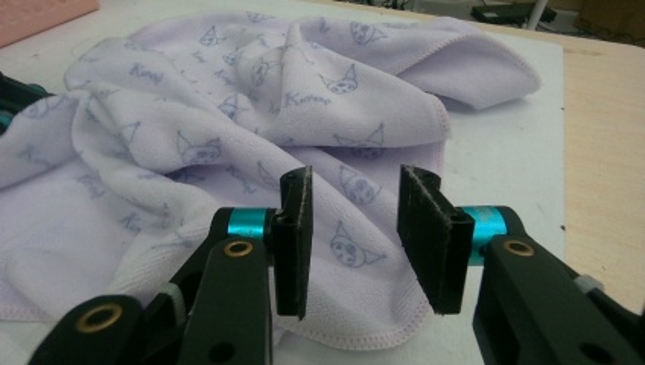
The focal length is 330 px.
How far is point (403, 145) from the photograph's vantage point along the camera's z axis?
0.201 m

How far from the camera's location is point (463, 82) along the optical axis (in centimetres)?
25.6

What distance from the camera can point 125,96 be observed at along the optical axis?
0.660 ft

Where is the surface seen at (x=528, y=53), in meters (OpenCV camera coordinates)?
(0.203, -0.126, 0.323)

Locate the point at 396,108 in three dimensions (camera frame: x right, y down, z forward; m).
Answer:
(0.044, -0.044, 0.197)

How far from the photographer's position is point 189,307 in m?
0.064

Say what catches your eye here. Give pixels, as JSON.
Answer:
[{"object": "towel", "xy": [228, 114]}]

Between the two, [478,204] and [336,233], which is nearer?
[336,233]

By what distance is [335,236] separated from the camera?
0.563ft

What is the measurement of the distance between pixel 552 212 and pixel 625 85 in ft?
0.689

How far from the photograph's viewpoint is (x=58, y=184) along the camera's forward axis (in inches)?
7.83

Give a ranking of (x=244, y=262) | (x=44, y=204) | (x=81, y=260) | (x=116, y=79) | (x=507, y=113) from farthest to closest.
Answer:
(x=507, y=113) > (x=116, y=79) > (x=44, y=204) > (x=81, y=260) > (x=244, y=262)

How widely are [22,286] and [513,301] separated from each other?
200 mm

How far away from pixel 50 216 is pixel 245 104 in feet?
0.435

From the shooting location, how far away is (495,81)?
10.01 inches

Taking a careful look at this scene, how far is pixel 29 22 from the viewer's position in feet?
1.226

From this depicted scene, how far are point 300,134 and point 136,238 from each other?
107mm
